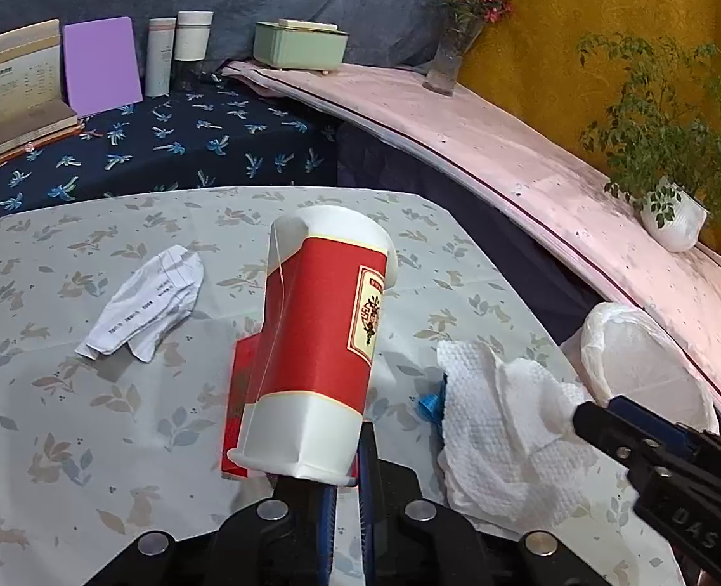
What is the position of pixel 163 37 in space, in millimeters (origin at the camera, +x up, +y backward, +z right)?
(578, -641, -418)

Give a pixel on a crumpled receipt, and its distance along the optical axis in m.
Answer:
(149, 302), 0.247 m

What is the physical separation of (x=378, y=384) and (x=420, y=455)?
0.192 ft

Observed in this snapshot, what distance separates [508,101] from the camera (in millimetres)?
1103

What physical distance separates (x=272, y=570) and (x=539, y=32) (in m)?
1.29

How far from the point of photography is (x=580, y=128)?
953mm

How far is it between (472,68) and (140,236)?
47.34 inches

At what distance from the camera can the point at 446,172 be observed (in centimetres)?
56.8

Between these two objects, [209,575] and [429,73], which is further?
[429,73]

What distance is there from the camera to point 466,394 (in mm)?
227

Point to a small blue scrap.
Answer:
(432,406)

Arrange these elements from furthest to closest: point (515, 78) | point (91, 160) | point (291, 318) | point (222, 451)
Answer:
point (515, 78)
point (91, 160)
point (222, 451)
point (291, 318)

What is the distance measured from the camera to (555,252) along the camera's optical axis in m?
0.50

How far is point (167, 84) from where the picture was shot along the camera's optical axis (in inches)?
28.61

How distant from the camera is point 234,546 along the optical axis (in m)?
0.06

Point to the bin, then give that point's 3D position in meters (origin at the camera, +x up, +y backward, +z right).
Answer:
(644, 359), at (-0.082, -0.439, 0.403)

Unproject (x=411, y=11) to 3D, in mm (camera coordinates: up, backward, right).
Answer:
(890, -984, 165)

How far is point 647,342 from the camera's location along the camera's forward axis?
16.97 inches

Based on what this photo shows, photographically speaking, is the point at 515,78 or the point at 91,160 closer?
the point at 91,160

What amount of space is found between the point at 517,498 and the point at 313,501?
6.44 inches
